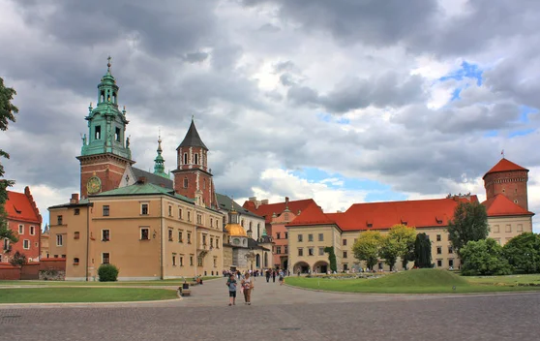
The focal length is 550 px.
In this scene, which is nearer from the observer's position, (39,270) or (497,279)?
(497,279)

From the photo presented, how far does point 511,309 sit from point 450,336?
7.94 m

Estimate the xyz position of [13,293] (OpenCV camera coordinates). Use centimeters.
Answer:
(-1537, 732, 3273)

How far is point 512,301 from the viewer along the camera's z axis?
968 inches

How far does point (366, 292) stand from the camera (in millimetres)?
33544

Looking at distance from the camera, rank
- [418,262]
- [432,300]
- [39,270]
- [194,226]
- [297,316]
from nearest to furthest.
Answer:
[297,316] → [432,300] → [418,262] → [39,270] → [194,226]

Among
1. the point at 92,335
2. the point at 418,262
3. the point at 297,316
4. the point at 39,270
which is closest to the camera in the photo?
the point at 92,335

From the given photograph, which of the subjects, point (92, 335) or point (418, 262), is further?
point (418, 262)

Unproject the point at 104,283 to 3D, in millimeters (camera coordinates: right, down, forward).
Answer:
(-14825, 10069, 48943)

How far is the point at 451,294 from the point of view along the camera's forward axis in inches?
1212

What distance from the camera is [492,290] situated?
31.9m

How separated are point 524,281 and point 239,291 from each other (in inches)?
888

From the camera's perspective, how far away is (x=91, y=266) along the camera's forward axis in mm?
62338

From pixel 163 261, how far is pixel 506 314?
164 feet

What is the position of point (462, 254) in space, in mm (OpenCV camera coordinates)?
(22359, 9744, 64146)

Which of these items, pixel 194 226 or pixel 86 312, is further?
pixel 194 226

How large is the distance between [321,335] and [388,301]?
12822 millimetres

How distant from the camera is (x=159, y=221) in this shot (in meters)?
64.6

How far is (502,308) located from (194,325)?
12.0 m

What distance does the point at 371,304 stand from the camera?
83.2ft

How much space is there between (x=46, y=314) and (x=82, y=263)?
42224 millimetres

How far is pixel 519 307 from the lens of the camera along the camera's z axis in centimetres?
2152

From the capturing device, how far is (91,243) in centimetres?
6329
